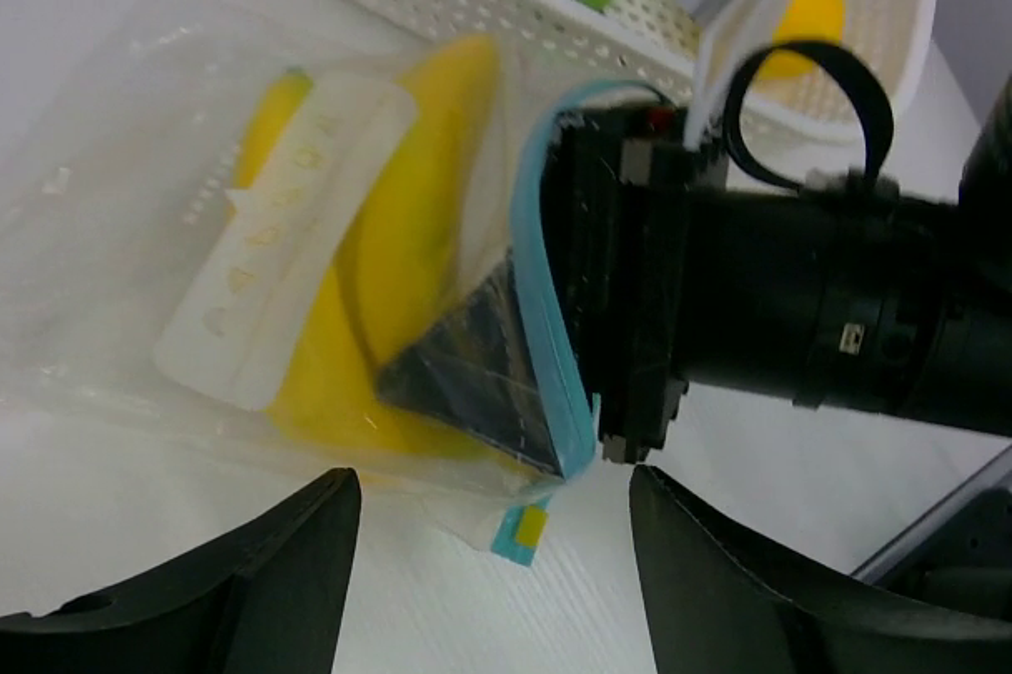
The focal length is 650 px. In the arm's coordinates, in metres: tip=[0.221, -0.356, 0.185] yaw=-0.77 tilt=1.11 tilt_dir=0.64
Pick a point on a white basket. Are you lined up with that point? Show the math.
White basket: pixel (643, 40)
Spot straight below the gripper: (384, 515)
Offset right in the image ≈ 0.094 m
Offset up in the image ≈ 0.205 m
Image right, in the arm's axes = (cos(yaw), sin(yaw)) = (cos(-0.77), sin(-0.77)) = (0.718, -0.696)
Image up, in the arm's axes = (-sin(yaw), cos(yaw)) = (0.696, 0.718)
Move = offset right × image right + offset up × image up = 0.094 × (0.718, -0.696) + 0.205 × (0.696, 0.718) = (0.210, 0.082) m
Goal = tip + move = (0.221, -0.356) + (0.210, 0.082) = (0.431, -0.274) m
Distance to move = √(0.210² + 0.082²) = 0.225 m
Lined up (within 0.02 m)? 0.225 ≥ 0.02, so no
